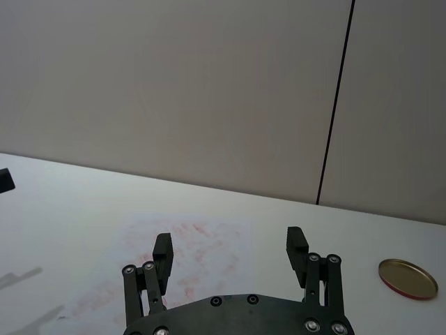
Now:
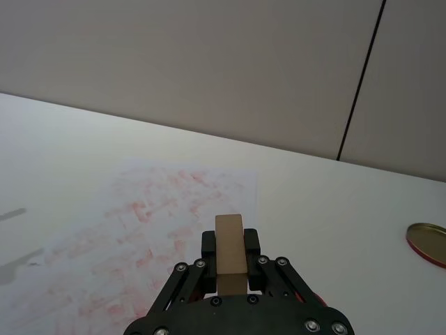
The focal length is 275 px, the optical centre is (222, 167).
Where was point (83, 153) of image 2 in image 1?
[91, 209]
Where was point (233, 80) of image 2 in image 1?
[224, 140]
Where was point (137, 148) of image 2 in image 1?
[141, 202]
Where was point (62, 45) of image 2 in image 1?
[69, 110]
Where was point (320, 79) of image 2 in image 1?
[297, 139]
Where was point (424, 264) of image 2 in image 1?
[395, 295]
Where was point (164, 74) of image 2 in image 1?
[163, 135]
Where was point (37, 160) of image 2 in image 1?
[50, 218]
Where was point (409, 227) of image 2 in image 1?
[380, 263]
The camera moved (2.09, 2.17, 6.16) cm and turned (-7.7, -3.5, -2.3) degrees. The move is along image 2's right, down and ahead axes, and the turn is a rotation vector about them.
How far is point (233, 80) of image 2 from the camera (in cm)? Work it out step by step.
Same point in image 1: (224, 140)
Lens distortion: small
Without the rotation = (224, 140) rotated by (7.7, 3.5, 2.3) degrees = (243, 102)
Disparity in y = 102 − 80 = 22 px
Pixels from centre = 102 − 167 = -65 px
Depth = (focal length × move down − pixels from centre × move ahead) ÷ disparity = (275 × 2.17 − (-65) × 6.16) ÷ 22 = (596.75 − (-400.4)) ÷ 22 = 997.15 ÷ 22 = 45.3 cm
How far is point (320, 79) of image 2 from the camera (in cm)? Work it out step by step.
Same point in image 1: (297, 139)
Lens distortion: small
Without the rotation = (297, 139) rotated by (7.7, 3.5, 2.3) degrees = (319, 104)
Disparity in y = 104 − 79 = 25 px
Pixels from centre = 104 − 167 = -63 px
Depth = (focal length × move down − pixels from centre × move ahead) ÷ disparity = (275 × 2.17 − (-63) × 6.16) ÷ 25 = (596.75 − (-388.08)) ÷ 25 = 984.83 ÷ 25 = 39.4 cm
